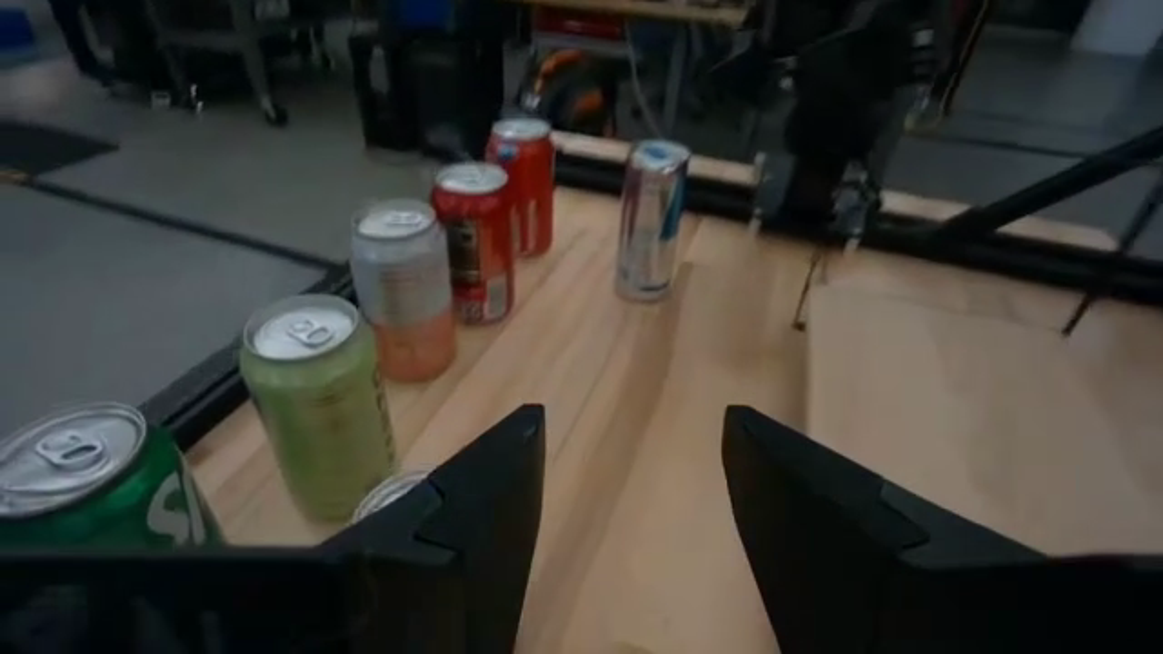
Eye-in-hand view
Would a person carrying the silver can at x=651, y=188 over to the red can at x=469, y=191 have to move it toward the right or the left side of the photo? Left
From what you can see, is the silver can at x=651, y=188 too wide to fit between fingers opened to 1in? Yes
